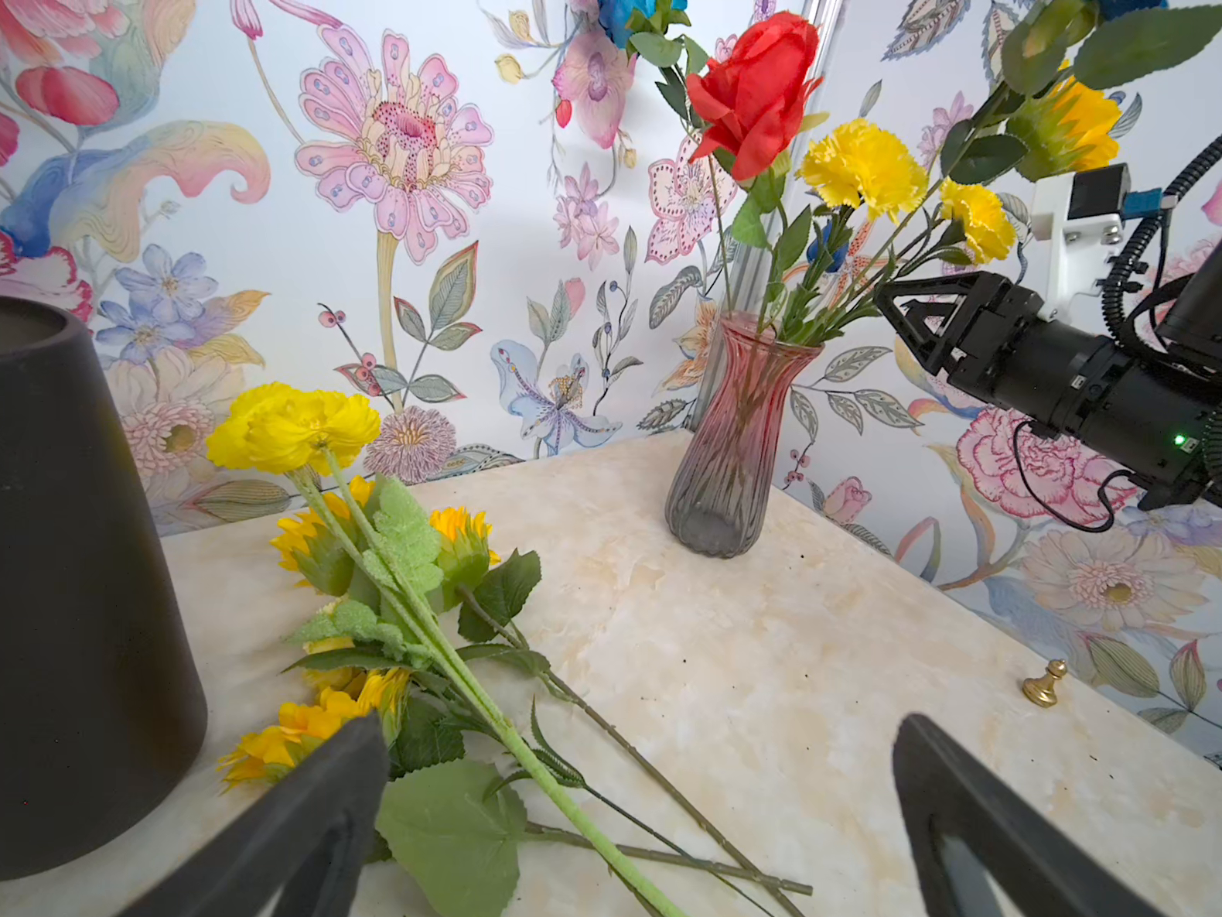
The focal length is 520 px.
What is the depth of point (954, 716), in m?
0.42
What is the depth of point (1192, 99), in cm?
44.9
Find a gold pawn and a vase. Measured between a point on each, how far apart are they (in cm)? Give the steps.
Gold pawn: pixel (1037, 688), depth ≈ 45.6 cm
Vase: pixel (722, 481), depth ≈ 49.7 cm
Offset across the image ≈ 31.8 cm
Depth offset = 49.7 - 45.6 = 4.1 cm
Distance = √(offset across the image² + depth offset²) = √(31.8² + 4.1²) = 32.1 cm
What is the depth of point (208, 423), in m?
0.40
